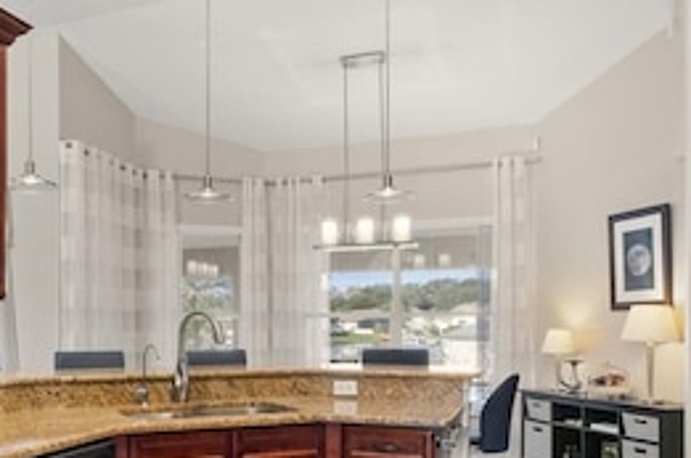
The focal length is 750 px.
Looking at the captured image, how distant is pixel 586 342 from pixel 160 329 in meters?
3.44

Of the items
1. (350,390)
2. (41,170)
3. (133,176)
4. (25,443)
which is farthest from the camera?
(133,176)

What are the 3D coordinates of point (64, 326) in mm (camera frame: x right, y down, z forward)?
(-2012, 696, 5105)

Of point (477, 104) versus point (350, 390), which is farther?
point (477, 104)

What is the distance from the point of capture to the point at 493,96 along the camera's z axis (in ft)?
21.7

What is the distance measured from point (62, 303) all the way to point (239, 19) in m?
2.30

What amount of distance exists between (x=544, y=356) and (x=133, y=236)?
11.8ft

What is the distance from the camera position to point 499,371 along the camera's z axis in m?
6.74

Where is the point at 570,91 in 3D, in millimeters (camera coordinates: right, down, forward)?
(1731, -1048, 6587)

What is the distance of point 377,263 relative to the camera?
7.35 metres

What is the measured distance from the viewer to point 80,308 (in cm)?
528

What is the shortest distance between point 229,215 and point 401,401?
420 cm

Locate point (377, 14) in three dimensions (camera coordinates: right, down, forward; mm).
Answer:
(161, -1358, 5217)

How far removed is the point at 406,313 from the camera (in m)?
7.25

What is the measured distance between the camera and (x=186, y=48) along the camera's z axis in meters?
5.56

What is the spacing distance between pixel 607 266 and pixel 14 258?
4423 mm

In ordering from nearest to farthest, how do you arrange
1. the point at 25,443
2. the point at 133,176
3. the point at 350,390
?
the point at 25,443
the point at 350,390
the point at 133,176

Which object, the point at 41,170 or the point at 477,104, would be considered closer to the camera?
the point at 41,170

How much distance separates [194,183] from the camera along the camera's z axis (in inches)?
272

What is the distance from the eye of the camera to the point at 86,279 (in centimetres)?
540

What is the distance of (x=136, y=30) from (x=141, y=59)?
41cm

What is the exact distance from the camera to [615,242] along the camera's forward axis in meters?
5.97

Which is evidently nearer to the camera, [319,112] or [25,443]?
[25,443]
